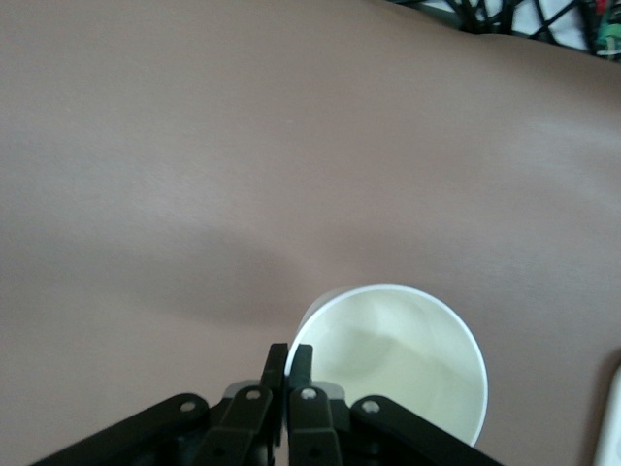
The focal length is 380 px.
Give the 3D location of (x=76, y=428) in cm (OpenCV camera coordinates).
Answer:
(-19.5, 15.7, 30.6)

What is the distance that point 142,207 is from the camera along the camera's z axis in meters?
0.30

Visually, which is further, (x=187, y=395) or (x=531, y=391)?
(x=531, y=391)

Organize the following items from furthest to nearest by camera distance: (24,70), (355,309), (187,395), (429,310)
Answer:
(24,70), (355,309), (429,310), (187,395)

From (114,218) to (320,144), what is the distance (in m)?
0.18

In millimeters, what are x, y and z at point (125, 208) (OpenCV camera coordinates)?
(-151, -23, 301)

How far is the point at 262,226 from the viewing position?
12.01 inches

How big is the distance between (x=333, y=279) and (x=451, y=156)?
14.0 cm

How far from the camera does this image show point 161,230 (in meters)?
0.30

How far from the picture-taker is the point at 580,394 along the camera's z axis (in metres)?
0.32

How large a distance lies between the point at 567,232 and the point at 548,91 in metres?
0.12

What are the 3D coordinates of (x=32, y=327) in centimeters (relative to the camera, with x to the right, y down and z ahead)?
(-22.8, 7.3, 30.2)

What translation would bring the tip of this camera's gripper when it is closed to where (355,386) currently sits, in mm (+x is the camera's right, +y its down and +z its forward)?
(34, 23, 49)

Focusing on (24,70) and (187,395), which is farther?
(24,70)

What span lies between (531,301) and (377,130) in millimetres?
193

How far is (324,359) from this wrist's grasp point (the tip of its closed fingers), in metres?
0.06

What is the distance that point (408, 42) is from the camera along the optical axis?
0.30m

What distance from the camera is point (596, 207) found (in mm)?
314

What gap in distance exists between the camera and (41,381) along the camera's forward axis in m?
0.30

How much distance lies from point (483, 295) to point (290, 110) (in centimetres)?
22.1

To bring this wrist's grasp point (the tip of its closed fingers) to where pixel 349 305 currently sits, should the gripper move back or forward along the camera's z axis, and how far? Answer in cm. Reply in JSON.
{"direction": "forward", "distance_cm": 5.3}

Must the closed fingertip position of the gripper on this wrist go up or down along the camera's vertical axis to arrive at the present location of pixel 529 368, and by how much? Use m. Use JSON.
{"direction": "down", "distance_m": 0.050}

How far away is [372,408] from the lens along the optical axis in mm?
109

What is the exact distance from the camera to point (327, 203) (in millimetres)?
306

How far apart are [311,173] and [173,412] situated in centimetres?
22.6

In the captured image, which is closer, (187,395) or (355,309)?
(187,395)

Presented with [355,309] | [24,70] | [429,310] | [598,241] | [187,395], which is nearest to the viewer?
[187,395]
